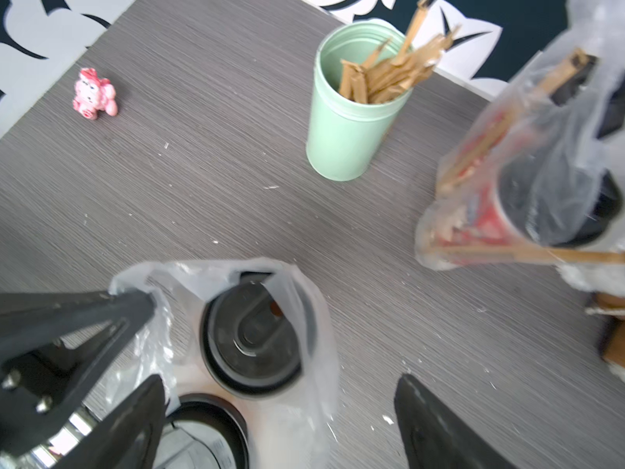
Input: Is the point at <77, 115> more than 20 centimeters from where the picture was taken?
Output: Yes.
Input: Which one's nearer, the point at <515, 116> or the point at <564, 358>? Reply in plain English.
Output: The point at <515, 116>, it seems.
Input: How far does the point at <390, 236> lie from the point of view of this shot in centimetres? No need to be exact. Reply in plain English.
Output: Close to 40 centimeters.
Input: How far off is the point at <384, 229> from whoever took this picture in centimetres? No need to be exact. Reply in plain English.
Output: Somewhere near 40 centimeters.
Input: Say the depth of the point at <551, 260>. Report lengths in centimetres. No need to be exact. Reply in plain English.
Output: Maybe 22 centimeters.
